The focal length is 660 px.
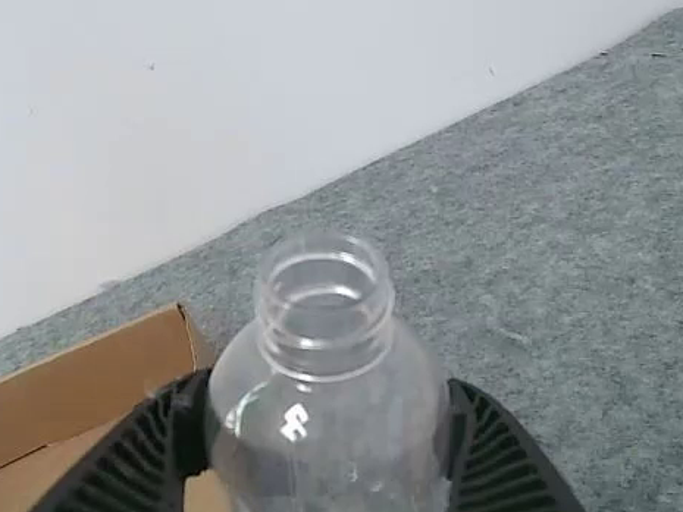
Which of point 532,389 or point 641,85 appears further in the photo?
point 641,85

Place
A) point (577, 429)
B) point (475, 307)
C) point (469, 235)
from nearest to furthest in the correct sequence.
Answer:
point (577, 429) → point (475, 307) → point (469, 235)

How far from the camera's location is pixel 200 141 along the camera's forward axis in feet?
1.525

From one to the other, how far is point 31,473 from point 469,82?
40.8cm

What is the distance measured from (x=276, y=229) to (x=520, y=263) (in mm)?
183

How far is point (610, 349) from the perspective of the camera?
1.061 ft

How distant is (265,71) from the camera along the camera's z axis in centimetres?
45.9

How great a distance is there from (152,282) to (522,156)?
282mm

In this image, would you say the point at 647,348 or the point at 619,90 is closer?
the point at 647,348

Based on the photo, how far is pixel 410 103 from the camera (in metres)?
0.515

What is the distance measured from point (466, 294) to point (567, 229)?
0.256 ft

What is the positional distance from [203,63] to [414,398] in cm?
37.7

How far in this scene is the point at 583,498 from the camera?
0.268 metres

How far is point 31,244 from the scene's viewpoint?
45.3 cm

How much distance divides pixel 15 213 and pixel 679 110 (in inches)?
18.08

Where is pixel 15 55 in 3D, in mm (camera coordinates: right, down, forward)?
(-196, -121, 395)

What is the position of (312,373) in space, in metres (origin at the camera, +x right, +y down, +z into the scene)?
(-0.005, 0.019, 0.108)

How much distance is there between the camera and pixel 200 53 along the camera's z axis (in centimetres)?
43.7

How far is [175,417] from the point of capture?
0.110 m

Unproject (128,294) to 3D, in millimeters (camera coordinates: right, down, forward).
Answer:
(-154, 28, 475)

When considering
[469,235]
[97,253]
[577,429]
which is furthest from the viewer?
[97,253]

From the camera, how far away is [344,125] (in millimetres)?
502
